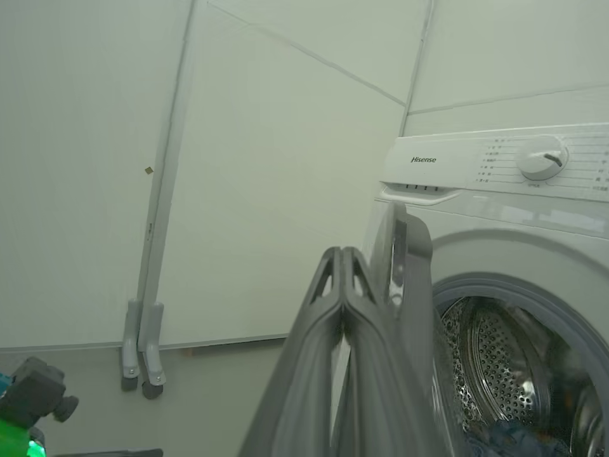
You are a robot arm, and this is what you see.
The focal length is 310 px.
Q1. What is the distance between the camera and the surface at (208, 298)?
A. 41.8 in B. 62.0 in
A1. A

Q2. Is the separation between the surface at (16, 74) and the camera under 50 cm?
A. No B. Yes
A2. A

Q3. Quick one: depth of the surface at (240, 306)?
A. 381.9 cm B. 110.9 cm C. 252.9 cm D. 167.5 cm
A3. B

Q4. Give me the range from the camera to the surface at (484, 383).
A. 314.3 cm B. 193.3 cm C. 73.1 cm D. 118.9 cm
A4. C

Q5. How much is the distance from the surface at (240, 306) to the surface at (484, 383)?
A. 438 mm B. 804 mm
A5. B

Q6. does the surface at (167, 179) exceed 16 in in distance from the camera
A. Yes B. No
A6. A

